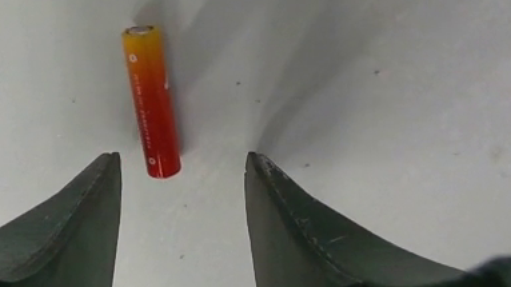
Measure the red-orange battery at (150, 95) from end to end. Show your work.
Physical span ≈ 4.4 cm
Opposite edges: (140, 27), (164, 177)
Apparent span = √((164 − 140)² + (177 − 27)²) = 152 px
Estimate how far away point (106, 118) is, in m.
0.155
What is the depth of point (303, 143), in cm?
14.7
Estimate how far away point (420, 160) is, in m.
0.143
